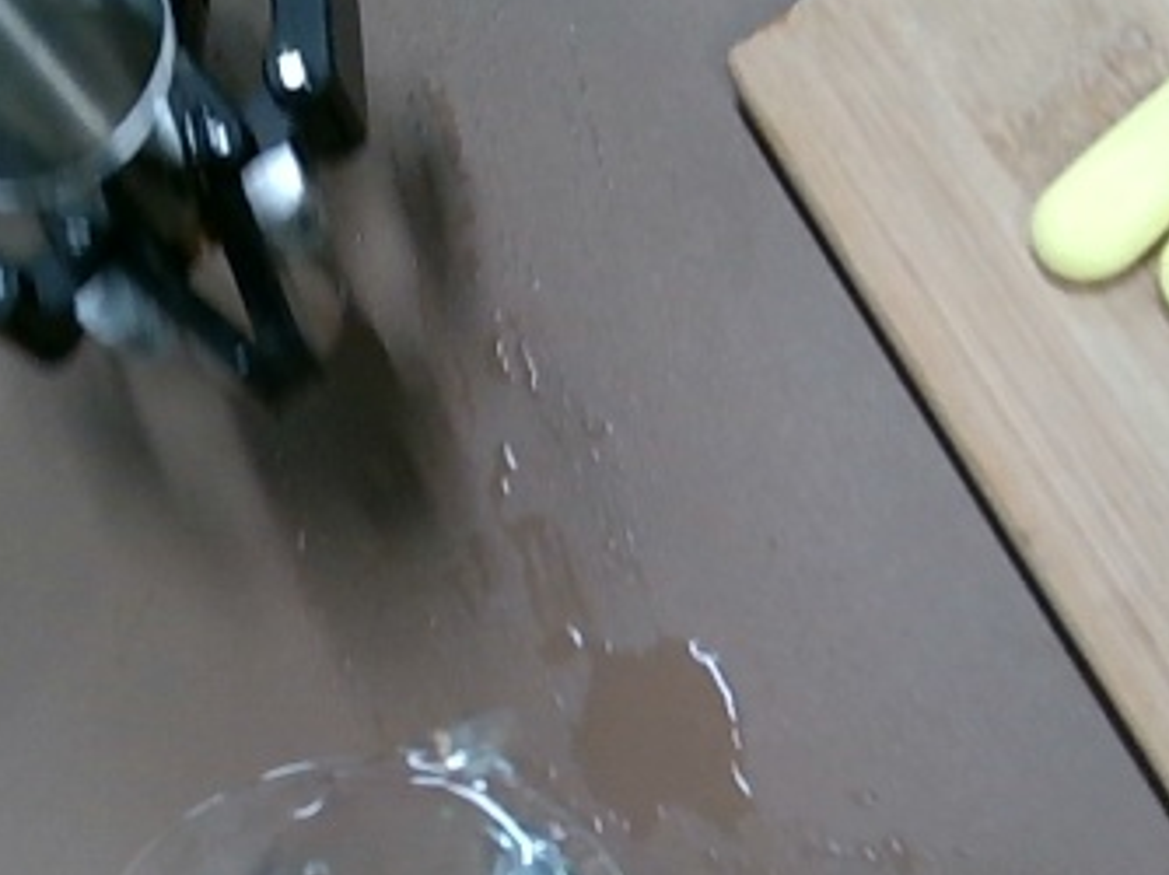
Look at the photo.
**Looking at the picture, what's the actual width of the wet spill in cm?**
3.6 centimetres

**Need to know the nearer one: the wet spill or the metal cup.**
The metal cup

